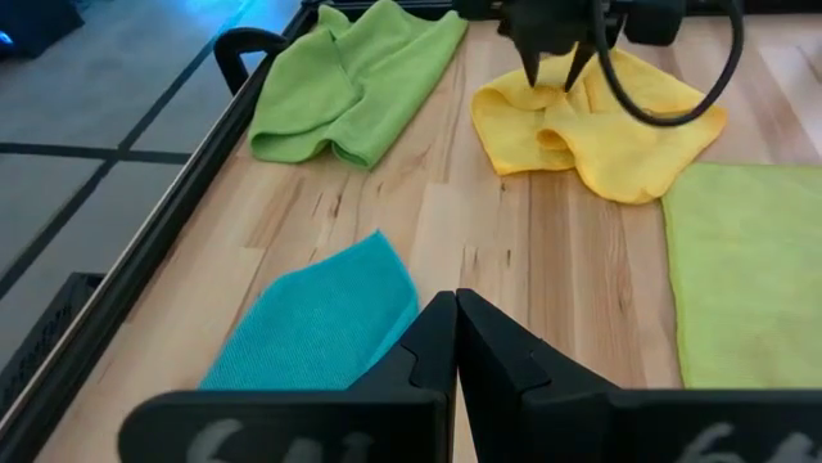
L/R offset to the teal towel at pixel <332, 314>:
75 mm left
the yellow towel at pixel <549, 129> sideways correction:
111 mm right
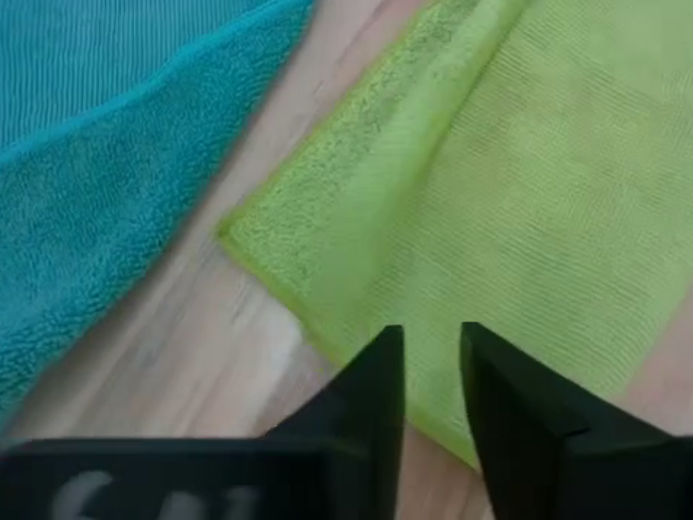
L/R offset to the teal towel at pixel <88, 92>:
128 mm left
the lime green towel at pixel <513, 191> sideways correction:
38 mm right
